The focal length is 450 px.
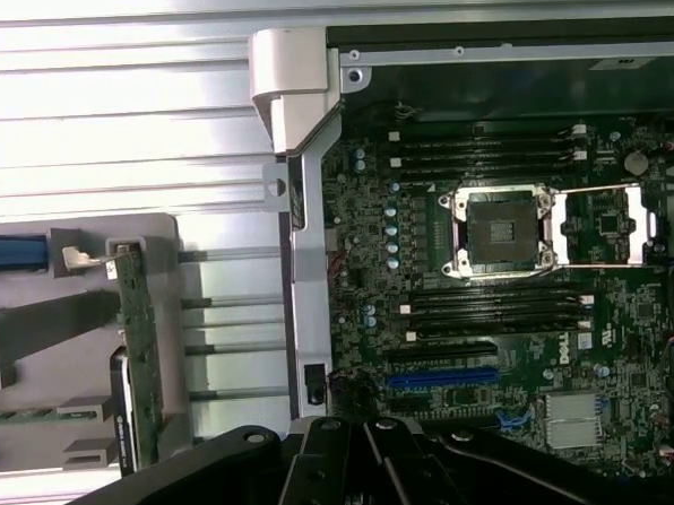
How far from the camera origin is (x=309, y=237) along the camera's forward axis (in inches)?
8.82

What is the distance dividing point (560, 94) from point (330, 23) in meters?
0.191

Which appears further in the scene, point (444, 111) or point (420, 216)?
point (420, 216)

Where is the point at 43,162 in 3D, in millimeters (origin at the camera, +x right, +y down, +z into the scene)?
(-246, -76, 366)

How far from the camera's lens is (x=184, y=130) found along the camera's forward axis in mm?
369

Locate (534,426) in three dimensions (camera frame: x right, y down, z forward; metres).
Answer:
(0.165, 0.145, 0.370)

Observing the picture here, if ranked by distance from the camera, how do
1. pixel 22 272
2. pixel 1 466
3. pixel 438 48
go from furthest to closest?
1. pixel 1 466
2. pixel 22 272
3. pixel 438 48

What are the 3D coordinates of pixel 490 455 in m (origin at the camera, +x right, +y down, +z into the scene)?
(0.033, 0.044, 0.096)

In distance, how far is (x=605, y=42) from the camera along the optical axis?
0.214 m

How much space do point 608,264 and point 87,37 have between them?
0.471 metres

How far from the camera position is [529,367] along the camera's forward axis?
14.53 inches

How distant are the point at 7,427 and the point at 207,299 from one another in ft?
0.645

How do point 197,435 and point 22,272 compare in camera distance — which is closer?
point 22,272

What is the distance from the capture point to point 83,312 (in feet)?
1.090

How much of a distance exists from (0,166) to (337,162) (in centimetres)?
28.2

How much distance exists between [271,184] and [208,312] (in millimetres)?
188

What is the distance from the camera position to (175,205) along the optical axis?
371mm

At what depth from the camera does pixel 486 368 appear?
14.41 inches

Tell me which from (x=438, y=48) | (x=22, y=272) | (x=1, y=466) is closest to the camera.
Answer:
(x=438, y=48)

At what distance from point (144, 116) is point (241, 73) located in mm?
89

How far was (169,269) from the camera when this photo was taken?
0.368 metres

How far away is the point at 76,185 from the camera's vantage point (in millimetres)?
367

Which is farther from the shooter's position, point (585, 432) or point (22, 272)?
point (585, 432)
